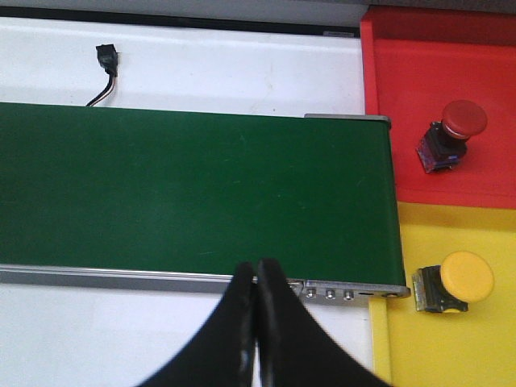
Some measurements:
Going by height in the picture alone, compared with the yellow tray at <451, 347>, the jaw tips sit higher.
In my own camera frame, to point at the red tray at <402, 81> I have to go up.
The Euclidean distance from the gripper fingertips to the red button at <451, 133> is 309 mm.
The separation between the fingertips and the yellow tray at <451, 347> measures 299 mm.
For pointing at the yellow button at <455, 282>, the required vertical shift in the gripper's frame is down.
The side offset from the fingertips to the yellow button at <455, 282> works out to 142 mm to the right.
